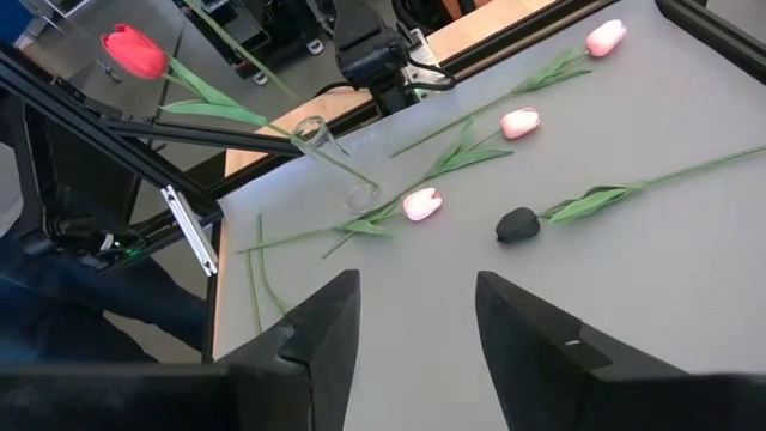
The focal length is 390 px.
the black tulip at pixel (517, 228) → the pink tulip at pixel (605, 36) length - 283 mm.
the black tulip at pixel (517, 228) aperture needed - 43 mm.
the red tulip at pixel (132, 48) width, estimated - 31 mm.
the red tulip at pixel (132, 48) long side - 50 mm.
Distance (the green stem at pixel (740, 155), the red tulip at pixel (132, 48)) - 559 mm.
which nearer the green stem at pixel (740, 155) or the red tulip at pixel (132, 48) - The red tulip.
